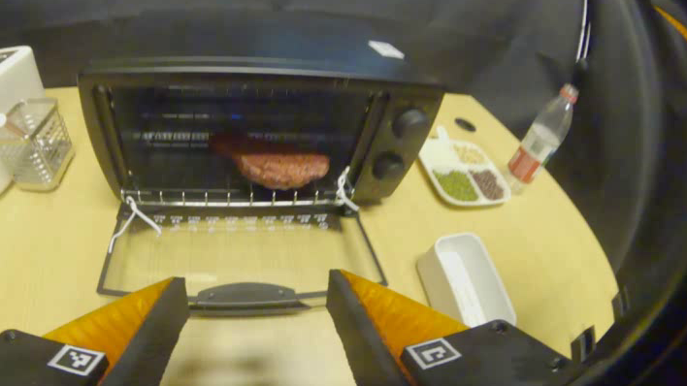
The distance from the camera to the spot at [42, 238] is 24.0 centimeters.
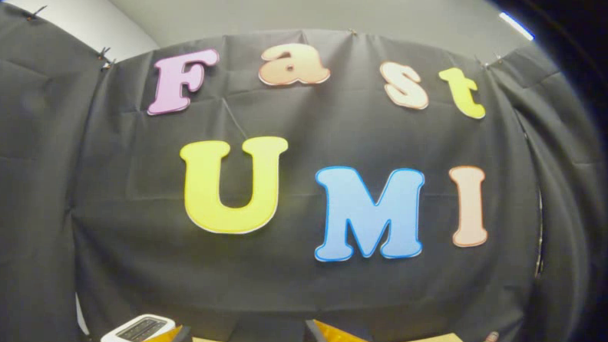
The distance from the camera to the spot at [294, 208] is 72.3 centimeters.
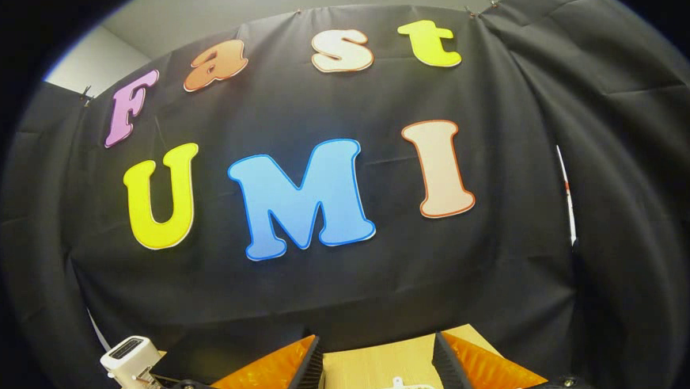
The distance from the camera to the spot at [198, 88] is 65.7 centimeters.
